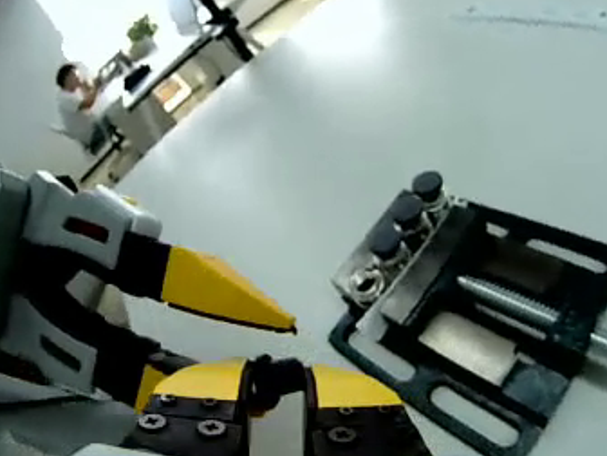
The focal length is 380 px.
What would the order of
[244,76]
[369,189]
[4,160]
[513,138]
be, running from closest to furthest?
[513,138] → [369,189] → [244,76] → [4,160]

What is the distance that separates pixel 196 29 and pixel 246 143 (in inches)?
17.27

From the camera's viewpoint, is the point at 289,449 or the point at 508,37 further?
the point at 508,37

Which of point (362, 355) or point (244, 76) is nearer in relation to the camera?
point (362, 355)

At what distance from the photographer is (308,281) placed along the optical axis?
0.305m

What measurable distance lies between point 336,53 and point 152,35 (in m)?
3.063

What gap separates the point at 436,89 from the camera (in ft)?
1.211

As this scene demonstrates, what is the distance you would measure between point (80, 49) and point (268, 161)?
12.552ft

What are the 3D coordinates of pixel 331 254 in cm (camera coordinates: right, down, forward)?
(2.3, 2.1, 31.0)

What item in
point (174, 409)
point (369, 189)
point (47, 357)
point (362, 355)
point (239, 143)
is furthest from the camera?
point (239, 143)

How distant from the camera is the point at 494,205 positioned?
0.827 feet

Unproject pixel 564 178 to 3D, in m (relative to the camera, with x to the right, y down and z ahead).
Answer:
(0.188, -0.028, 0.227)

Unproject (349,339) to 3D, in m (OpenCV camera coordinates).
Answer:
(0.032, 0.075, 0.250)

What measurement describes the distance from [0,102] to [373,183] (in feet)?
13.855

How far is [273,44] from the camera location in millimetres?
777

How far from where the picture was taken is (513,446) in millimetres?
148

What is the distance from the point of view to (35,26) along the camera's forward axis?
9.008 ft

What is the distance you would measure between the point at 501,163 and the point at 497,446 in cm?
20.4

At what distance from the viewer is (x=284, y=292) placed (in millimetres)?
310

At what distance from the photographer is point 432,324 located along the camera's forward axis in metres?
0.200

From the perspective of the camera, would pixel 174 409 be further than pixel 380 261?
No

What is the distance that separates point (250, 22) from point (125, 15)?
1.481 metres

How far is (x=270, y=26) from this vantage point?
152.16 inches
